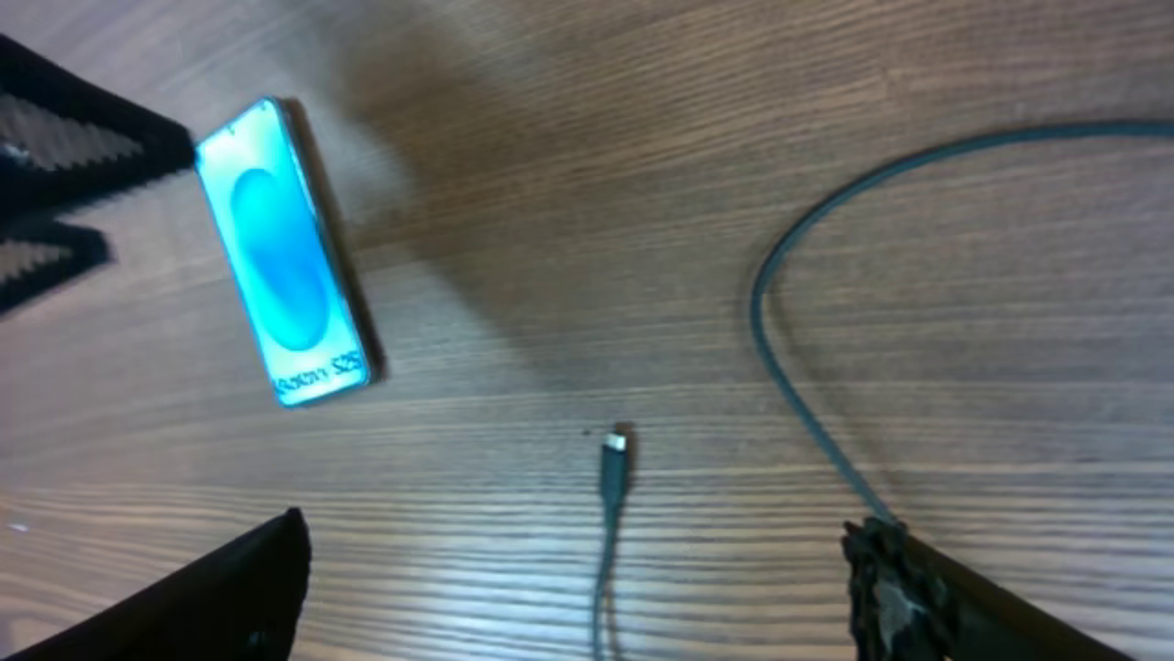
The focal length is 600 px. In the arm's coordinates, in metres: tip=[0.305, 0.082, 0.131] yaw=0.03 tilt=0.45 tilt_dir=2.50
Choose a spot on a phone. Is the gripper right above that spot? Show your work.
Phone: at (290, 285)
Where the gripper would land: (719, 366)
Offset right in the image ~ -0.209 m
Offset up in the image ~ 0.024 m
Image right, in the arm's axes = (cos(yaw), sin(yaw)) = (cos(0.03), sin(0.03)) = (1.000, 0.030)
Image up, in the arm's axes = (-sin(yaw), cos(yaw)) = (-0.030, 1.000)
Move = offset right * image right + offset up * image up = -0.209 * (1.000, 0.030) + 0.024 * (-0.030, 1.000) = (-0.210, 0.018) m
Goal = tip + move = (0.305, 0.082) + (-0.210, 0.018) = (0.095, 0.100) m
Distance to move = sqrt((-0.210)**2 + 0.018**2) = 0.211 m
Lined up (within 0.02 m)? 0.211 >= 0.02, so no
